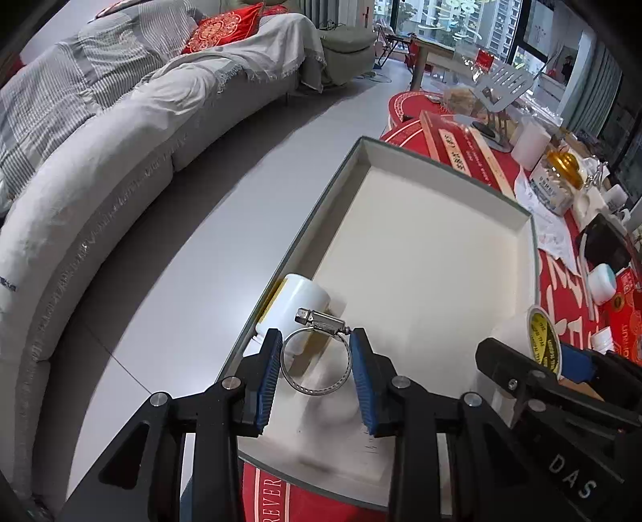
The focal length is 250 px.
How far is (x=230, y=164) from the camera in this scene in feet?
3.05

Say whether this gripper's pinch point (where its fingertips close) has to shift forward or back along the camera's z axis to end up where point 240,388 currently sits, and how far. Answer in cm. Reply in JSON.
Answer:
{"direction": "back", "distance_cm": 5.5}

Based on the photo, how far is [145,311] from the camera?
629 mm

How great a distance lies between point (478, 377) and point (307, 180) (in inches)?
34.97

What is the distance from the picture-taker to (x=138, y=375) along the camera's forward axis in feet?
1.77

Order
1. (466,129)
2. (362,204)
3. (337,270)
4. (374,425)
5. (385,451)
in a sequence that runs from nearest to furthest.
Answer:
(374,425) → (385,451) → (337,270) → (362,204) → (466,129)

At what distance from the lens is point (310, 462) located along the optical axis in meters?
0.14

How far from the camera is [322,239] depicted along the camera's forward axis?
20.6 centimetres

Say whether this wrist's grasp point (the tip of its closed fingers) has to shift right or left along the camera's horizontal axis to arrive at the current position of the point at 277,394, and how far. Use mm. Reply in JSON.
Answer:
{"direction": "left", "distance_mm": 26}

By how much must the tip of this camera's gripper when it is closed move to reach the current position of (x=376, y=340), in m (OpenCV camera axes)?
(0.045, 0.013, 0.042)

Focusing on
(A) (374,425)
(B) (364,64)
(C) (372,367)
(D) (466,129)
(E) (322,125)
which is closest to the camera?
(A) (374,425)

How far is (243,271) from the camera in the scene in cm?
71.1

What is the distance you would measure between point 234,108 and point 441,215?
93.2cm

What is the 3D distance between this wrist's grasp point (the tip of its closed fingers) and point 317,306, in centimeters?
2.8

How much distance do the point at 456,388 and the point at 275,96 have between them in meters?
1.33

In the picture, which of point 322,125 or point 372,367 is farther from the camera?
point 322,125

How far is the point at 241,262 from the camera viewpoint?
72.3cm

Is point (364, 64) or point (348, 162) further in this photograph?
point (364, 64)

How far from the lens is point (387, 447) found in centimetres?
13.8

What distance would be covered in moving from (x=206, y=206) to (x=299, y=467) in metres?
0.88

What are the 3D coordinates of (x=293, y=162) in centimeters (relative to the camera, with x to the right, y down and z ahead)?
(-9.2, -46.8, 95.6)

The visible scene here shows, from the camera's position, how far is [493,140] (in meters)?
0.37

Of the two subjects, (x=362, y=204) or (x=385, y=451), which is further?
(x=362, y=204)

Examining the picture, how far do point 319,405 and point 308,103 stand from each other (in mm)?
1598

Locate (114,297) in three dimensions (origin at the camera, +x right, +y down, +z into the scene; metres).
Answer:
(-0.686, 0.077, 0.637)

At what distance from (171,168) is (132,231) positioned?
30.8cm

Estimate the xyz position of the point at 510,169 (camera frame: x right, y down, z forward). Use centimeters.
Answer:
(37.1, -20.1, 32.7)
